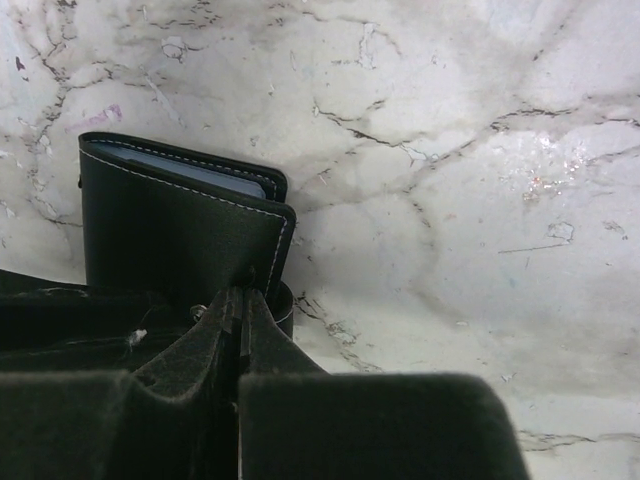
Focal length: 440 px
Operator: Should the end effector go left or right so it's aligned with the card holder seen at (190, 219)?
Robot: left
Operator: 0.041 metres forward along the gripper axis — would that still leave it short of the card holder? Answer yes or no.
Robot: No
